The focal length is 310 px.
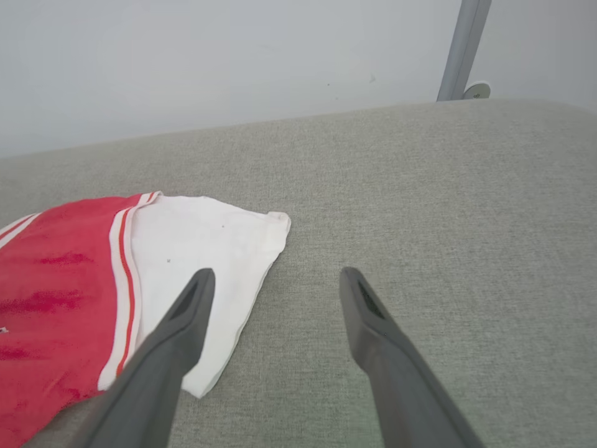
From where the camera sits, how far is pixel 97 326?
0.624 ft

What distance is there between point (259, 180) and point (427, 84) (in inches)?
13.80

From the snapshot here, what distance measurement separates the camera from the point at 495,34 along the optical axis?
48.2 centimetres

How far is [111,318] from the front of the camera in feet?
0.63

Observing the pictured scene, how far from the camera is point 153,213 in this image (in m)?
0.24

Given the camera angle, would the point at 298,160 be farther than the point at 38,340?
Yes

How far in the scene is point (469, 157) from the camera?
0.925 ft

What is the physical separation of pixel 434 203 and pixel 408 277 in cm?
7.1

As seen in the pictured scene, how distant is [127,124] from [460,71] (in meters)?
0.56

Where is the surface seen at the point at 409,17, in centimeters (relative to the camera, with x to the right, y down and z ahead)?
(14.3, -26.7, 40.6)

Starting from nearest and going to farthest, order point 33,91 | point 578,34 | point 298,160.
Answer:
point 298,160 < point 33,91 < point 578,34

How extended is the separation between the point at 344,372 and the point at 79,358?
0.16 metres

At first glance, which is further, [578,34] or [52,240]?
[578,34]

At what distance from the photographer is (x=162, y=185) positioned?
28.3 centimetres

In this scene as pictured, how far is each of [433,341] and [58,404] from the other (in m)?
0.21

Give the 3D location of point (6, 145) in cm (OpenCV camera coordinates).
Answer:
(-52.3, -14.2, 49.5)

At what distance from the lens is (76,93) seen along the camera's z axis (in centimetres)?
43.8

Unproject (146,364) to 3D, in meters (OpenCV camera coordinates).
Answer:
(-0.034, 0.032, 0.066)

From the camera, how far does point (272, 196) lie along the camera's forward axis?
261 millimetres

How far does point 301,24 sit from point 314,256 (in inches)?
13.19

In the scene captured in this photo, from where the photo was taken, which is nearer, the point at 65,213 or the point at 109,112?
the point at 65,213

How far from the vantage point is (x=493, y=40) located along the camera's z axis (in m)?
0.49

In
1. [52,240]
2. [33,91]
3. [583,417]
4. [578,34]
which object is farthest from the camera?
[578,34]
